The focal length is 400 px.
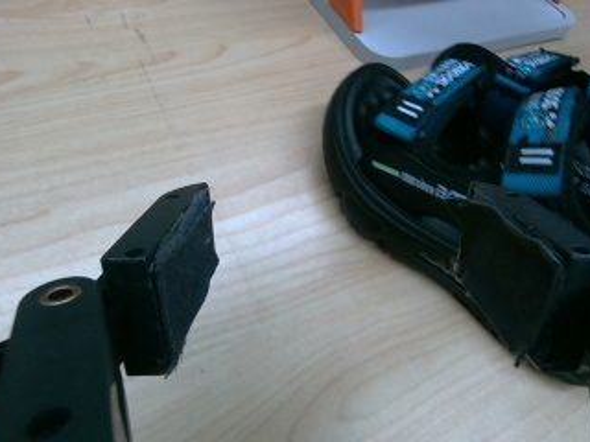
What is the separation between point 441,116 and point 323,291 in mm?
94

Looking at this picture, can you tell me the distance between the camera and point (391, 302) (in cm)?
18.4

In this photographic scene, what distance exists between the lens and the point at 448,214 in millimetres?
167

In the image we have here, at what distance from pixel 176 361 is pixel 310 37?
0.263 m

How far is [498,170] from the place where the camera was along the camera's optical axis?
0.157 m

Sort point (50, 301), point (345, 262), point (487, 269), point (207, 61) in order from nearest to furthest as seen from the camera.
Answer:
point (50, 301) → point (487, 269) → point (345, 262) → point (207, 61)

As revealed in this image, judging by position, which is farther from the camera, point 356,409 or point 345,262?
point 345,262

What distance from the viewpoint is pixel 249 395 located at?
15.3cm

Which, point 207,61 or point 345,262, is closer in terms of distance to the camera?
point 345,262

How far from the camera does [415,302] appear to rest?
0.612 feet

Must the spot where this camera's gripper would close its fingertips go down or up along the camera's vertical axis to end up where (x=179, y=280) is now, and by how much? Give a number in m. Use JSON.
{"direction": "down", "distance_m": 0.017}

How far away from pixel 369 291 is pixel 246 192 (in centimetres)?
7.8

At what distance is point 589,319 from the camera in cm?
7.1

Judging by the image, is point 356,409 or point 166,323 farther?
point 356,409

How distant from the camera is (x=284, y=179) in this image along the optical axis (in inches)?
8.35

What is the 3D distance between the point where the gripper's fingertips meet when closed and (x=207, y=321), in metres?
0.086

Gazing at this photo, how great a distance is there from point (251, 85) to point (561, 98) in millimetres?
166

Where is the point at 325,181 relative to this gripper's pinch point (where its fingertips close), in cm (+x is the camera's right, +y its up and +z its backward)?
(0.7, 1.7, -10.9)

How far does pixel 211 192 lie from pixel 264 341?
7.8 centimetres

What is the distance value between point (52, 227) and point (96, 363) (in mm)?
142

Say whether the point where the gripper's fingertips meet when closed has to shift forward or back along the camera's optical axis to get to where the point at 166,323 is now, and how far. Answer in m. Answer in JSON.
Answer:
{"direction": "back", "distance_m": 0.030}

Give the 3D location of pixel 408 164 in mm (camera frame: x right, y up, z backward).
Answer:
(50, 25, -173)

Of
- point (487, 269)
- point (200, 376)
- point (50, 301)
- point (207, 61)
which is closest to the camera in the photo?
point (50, 301)

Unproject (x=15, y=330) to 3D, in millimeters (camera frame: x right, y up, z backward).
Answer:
(-43, -17, -63)

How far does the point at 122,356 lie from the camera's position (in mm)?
77

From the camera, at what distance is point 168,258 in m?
0.078

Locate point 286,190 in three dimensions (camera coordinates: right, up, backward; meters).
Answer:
(-0.004, 0.016, -0.209)
